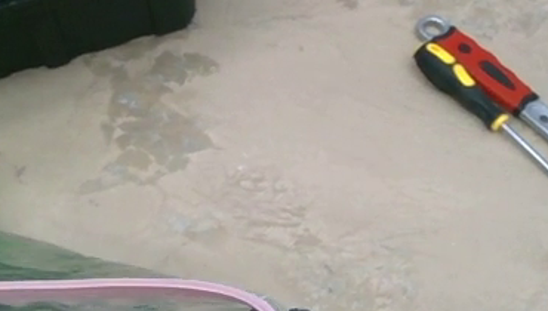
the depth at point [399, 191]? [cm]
52.4cm
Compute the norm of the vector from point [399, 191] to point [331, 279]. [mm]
96mm
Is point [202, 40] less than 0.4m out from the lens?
no
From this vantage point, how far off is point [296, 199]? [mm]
522mm
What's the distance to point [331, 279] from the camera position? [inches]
19.1in
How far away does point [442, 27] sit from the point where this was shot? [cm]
61.4cm
